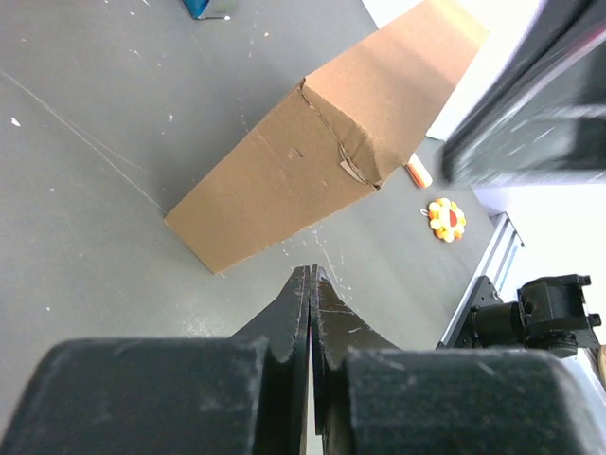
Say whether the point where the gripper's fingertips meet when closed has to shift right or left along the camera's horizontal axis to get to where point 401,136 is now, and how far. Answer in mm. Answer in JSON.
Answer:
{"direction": "right", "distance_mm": 44}

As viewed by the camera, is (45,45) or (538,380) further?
(45,45)

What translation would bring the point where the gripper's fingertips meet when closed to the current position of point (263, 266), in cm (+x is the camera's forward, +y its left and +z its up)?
(19.2, 4.2, -1.6)

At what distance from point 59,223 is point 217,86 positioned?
0.666ft

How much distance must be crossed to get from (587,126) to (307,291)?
0.117 metres

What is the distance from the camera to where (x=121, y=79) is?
0.309m

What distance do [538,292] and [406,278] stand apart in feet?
0.507

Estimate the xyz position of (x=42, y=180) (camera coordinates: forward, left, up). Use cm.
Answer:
(24.9, 18.1, 3.2)

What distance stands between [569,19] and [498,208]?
2.232 ft

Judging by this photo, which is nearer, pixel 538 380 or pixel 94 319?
pixel 538 380

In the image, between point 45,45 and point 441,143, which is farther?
point 441,143

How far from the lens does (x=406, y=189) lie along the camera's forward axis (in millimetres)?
537

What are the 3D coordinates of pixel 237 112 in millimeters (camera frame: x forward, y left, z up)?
(380, 73, 119)

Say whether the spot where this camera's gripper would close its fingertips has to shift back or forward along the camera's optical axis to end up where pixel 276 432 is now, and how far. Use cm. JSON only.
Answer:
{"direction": "back", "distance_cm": 9.3}

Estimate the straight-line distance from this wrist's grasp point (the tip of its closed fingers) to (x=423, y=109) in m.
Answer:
0.114

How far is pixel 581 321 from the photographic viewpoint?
0.395 metres

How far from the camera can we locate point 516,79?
0.416 ft

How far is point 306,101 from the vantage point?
169 mm

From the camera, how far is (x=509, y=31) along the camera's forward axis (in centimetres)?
59.1

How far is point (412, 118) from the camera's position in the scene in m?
0.188

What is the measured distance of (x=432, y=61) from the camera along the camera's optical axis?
0.237 meters

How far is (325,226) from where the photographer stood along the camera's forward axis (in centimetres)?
40.8

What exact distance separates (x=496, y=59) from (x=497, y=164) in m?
0.611

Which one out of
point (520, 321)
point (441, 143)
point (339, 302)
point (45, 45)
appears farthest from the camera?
point (441, 143)

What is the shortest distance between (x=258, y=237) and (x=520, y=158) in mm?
166

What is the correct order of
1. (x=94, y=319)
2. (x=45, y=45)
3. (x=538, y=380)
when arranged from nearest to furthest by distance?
(x=538, y=380), (x=94, y=319), (x=45, y=45)

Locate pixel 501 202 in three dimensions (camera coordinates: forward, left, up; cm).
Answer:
(73.0, -38.4, 5.1)
